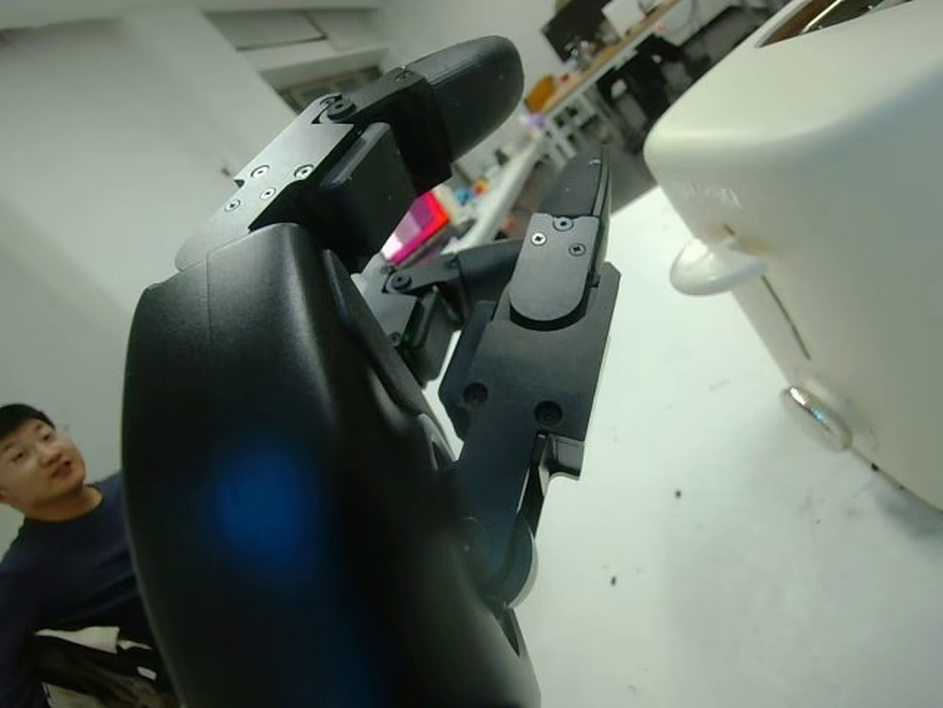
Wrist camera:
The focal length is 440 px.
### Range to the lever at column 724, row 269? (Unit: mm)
146

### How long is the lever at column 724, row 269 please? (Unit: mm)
31

